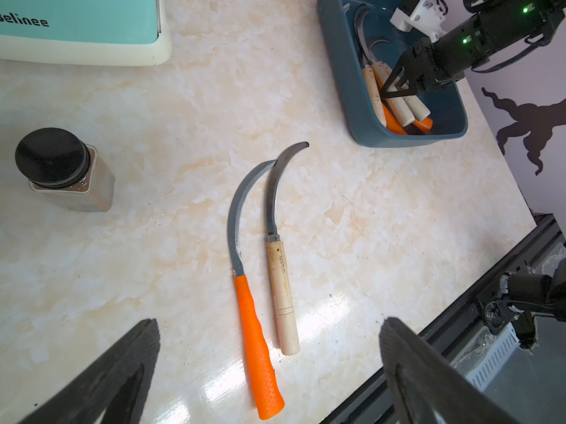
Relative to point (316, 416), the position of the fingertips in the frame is higher.
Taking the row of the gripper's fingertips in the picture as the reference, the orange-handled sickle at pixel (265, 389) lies below it.
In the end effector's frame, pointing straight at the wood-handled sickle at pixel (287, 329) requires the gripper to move down.
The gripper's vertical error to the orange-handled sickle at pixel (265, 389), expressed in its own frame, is 0.21 metres down.
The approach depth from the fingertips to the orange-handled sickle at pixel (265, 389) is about 0.09 metres.
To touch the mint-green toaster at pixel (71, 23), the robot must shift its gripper 0.20 metres left, 0.12 metres up and 0.24 metres forward.
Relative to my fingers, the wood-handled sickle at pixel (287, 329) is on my right.
